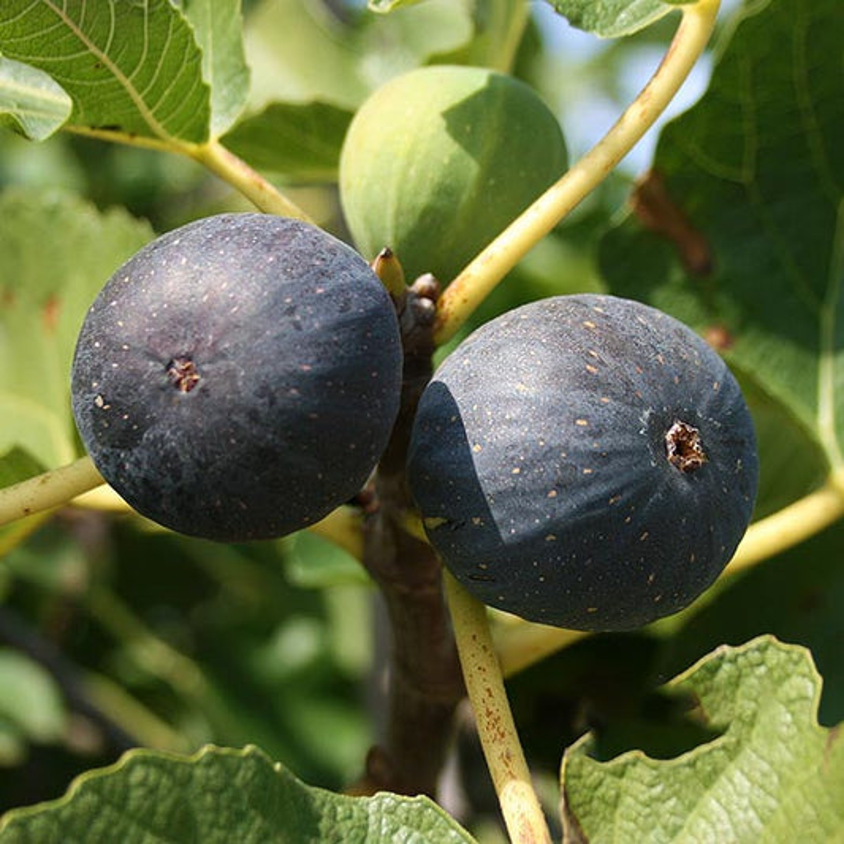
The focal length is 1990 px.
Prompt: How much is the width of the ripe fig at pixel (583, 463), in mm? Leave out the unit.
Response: 49

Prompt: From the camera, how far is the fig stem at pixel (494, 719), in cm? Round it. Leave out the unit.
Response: 29

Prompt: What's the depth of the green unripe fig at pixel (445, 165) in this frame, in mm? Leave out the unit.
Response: 316

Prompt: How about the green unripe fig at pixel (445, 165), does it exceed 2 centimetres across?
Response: Yes

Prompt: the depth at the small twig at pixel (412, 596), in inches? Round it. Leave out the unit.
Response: 13

